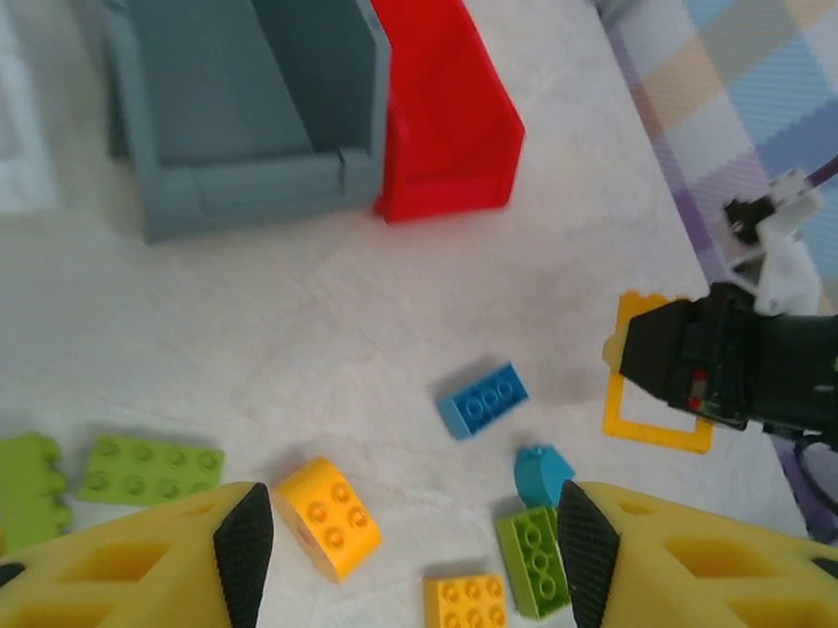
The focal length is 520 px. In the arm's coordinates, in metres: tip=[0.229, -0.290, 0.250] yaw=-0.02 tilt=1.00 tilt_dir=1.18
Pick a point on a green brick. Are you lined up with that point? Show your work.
Green brick: pixel (132, 471)
Where the gripper would land if it went straight down: (206, 543)
Gap right in the picture ≈ -0.044 m
Gap up in the picture ≈ 0.031 m
Picture right, in the arm's axes = (cos(yaw), sin(yaw)) = (cos(-0.02), sin(-0.02)) = (1.000, -0.020)
Picture up, in the arm's axes = (-sin(yaw), cos(yaw)) = (0.020, 1.000)
Move = gap right × picture right + gap up × picture up = -0.044 × (1.000, -0.020) + 0.031 × (0.020, 1.000) = (-0.043, 0.032) m
Goal = tip + move = (0.229, -0.290) + (-0.043, 0.032) = (0.186, -0.258) m
Length of the move = √((-0.043)² + 0.032²) = 0.054 m
Lined up (within 0.02 m)? 0.054 ≥ 0.02, so no
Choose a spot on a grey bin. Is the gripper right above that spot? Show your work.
Grey bin: pixel (249, 104)
Where the gripper would land if it went straight down: (206, 543)
Gap right in the picture ≈ -0.020 m (measured in the arm's xy plane; from this camera angle, the point appears right of the landing spot)
Gap up in the picture ≈ 0.300 m
Picture right, in the arm's axes = (cos(yaw), sin(yaw)) = (cos(-0.02), sin(-0.02)) = (1.000, -0.020)
Picture up, in the arm's axes = (-sin(yaw), cos(yaw)) = (0.020, 1.000)
Move = gap right × picture right + gap up × picture up = -0.020 × (1.000, -0.020) + 0.300 × (0.020, 1.000) = (-0.014, 0.300) m
Goal = tip + move = (0.229, -0.290) + (-0.014, 0.300) = (0.215, 0.010) m
Length of the move = √((-0.014)² + 0.300²) = 0.300 m
Lined up (within 0.02 m)? 0.300 ≥ 0.02, so no
